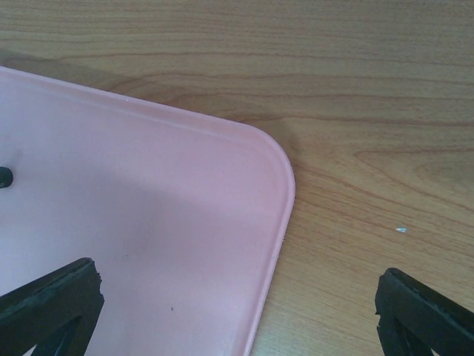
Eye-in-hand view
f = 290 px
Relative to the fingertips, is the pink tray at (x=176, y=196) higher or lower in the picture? The pink tray at (x=176, y=196) is higher in the picture.
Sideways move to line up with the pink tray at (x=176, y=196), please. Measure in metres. Roughly 0.040 m to the left for the pink tray at (x=176, y=196).
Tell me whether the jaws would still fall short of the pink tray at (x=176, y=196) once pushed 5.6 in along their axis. no
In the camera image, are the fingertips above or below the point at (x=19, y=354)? In the camera image, the fingertips are above the point at (x=19, y=354).
